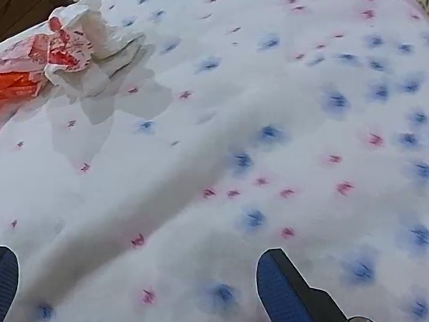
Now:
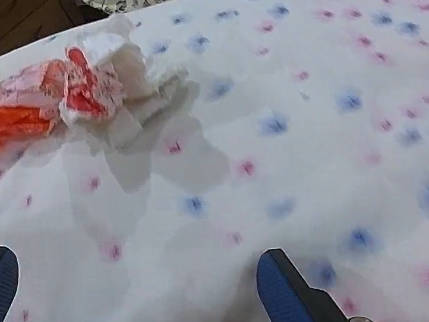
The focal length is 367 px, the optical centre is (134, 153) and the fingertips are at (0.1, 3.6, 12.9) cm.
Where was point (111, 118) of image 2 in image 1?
[83, 69]
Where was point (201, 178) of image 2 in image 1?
[153, 108]
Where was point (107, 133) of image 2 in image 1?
[81, 82]
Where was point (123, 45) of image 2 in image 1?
[88, 10]
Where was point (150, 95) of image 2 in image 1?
[114, 54]
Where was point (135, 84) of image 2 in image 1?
[102, 44]
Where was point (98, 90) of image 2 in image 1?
[71, 46]
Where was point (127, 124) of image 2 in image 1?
[97, 75]
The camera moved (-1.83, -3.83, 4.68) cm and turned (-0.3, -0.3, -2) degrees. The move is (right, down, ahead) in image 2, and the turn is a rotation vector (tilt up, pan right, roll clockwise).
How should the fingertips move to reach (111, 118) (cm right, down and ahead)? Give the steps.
Match in image 1: (83, 69)
Lens distortion: small
Without the rotation = (83, 69) rotated by (0.3, 0.3, 2) degrees = (88, 65)
Disparity in y = 65 - 118 = -53 px
Pixels from centre = 65 - 153 = -88 px
Depth = (focal length * move down - pixels from centre * move ahead) / disparity = (367 * (-3.83) - (-88) * 4.68) / (-53) = (-1405.61 - (-411.84)) / (-53) = -993.77 / (-53) = 18.8 cm
Right of the camera = (x - centre x) * depth / focal length = (111 - 134) * 18.8 / 367 = -1.2 cm
Down from the camera = (y - centre y) * depth / focal length = (118 - 153) * 18.8 / 367 = -1.8 cm
Offset = (right, down, depth) - fingertips = (-1.2, -1.8, 18.8) - (0.1, 3.6, 12.9) = (-1.3, -5.4, 5.9) cm
Between the fingers? no
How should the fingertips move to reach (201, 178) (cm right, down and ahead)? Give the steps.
Match in image 1: (153, 108)
Lens distortion: small
Without the rotation = (153, 108) rotated by (0.3, 0.3, 2) degrees = (157, 107)
Disparity in y = 107 - 178 = -71 px
Pixels from centre = 107 - 153 = -46 px
Depth = (focal length * move down - pixels from centre * move ahead) / disparity = (367 * (-3.83) - (-46) * 4.68) / (-71) = (-1405.61 - (-215.28)) / (-71) = -1190.33 / (-71) = 16.8 cm
Right of the camera = (x - centre x) * depth / focal length = (201 - 134) * 16.8 / 367 = 3.1 cm
Down from the camera = (y - centre y) * depth / focal length = (178 - 153) * 16.8 / 367 = 1.1 cm
Offset = (right, down, depth) - fingertips = (3.1, 1.1, 16.8) - (0.1, 3.6, 12.9) = (3.0, -2.5, 3.9) cm
Between the fingers? no
